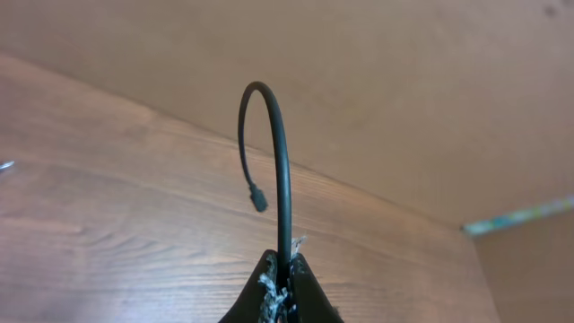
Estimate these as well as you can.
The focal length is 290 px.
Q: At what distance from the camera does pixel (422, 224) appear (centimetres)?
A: The depth is 92.1 centimetres.
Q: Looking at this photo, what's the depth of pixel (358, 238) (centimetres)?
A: Roughly 72.7 centimetres from the viewpoint.
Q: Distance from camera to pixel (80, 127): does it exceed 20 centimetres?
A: yes
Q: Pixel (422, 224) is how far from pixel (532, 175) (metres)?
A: I'd say 0.315 metres.
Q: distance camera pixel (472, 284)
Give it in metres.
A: 0.913 metres or so.
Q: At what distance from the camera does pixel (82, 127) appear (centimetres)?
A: Its depth is about 48.3 centimetres.
